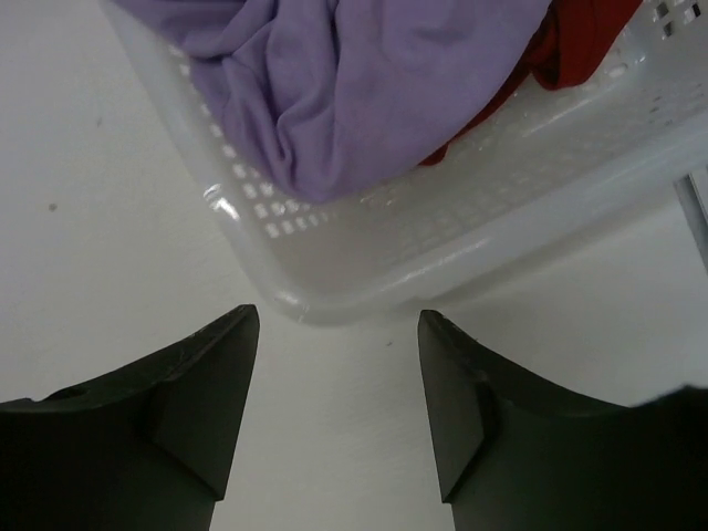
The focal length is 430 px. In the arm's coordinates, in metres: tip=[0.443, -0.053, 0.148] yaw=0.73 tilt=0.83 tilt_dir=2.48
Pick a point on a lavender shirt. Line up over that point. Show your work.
Lavender shirt: pixel (365, 89)
Going straight down, the gripper lands at: (354, 305)
Error right in the picture ~ 0.004 m
Error up in the picture ~ 0.089 m
Picture right, in the arm's axes = (cos(yaw), sin(yaw)) = (cos(0.73), sin(0.73)) = (0.745, 0.667)
Picture up, in the arm's axes = (-sin(yaw), cos(yaw)) = (-0.667, 0.745)
Move = error right * picture right + error up * picture up = 0.004 * (0.745, 0.667) + 0.089 * (-0.667, 0.745) = (-0.056, 0.069) m
New position = tip + move = (0.443, -0.053) + (-0.056, 0.069) = (0.387, 0.016) m
Length of the move = sqrt((-0.056)**2 + 0.069**2) = 0.089 m
Lined up already (within 0.02 m)? 0.089 >= 0.02, so no
